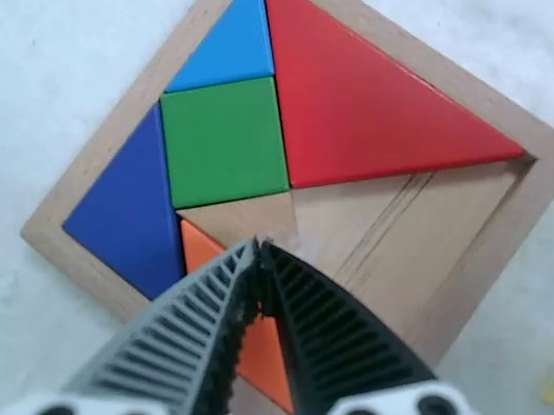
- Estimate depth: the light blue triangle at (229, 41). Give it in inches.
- Roughly 5.7 inches.
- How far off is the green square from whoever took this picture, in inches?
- Roughly 5.5 inches.
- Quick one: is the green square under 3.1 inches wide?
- Yes.
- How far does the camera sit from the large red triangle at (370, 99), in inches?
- Roughly 5.5 inches.
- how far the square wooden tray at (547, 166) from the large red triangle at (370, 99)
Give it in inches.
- Roughly 2.1 inches.
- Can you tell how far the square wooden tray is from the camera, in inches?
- Roughly 5.4 inches.
